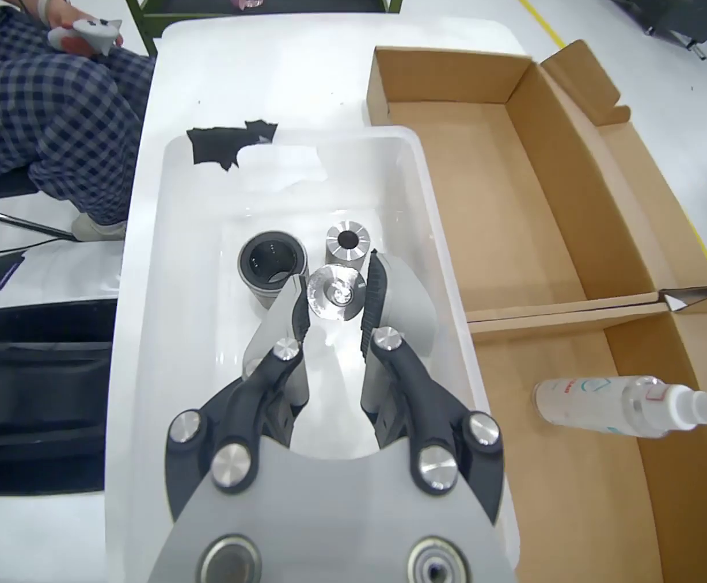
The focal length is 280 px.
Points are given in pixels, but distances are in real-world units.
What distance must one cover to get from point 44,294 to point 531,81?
840mm

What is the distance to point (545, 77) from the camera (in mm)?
307

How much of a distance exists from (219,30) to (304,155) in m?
0.368

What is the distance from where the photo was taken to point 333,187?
0.866 feet

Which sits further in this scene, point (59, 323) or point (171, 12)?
point (171, 12)

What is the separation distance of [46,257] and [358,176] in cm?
63.5

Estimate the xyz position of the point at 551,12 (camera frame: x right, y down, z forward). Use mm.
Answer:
(1462, -2036, 1721)

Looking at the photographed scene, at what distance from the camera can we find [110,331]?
0.535 metres

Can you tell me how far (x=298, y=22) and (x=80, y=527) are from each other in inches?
33.66

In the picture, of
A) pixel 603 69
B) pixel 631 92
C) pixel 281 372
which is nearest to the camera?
pixel 281 372

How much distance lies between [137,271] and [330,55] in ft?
1.293

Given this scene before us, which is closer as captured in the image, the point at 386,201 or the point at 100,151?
the point at 386,201

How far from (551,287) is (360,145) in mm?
247

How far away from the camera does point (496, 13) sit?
160.6 centimetres

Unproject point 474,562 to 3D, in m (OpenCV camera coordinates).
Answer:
(0.021, 0.047, 0.046)

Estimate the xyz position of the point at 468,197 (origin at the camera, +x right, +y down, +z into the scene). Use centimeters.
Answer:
(13.4, -11.0, 31.7)

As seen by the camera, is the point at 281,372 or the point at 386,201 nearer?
the point at 281,372

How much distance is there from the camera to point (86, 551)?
1.196ft

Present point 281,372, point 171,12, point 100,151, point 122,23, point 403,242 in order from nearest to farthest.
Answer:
point 281,372 → point 403,242 → point 100,151 → point 171,12 → point 122,23

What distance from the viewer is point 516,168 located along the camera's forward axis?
13.27 inches

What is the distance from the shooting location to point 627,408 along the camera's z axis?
0.554 ft

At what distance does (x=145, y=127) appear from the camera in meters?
0.311

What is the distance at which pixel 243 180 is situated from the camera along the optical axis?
236 mm
